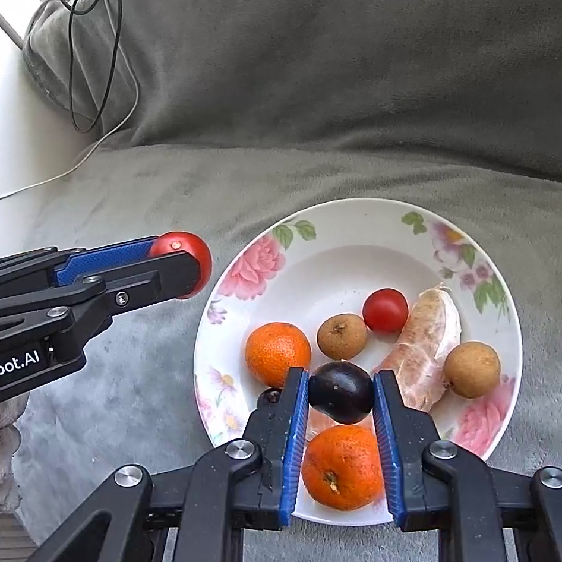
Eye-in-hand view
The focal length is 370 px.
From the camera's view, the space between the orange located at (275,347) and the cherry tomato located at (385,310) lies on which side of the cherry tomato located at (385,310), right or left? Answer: left
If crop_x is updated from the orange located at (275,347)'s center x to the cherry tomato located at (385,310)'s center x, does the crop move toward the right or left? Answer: right
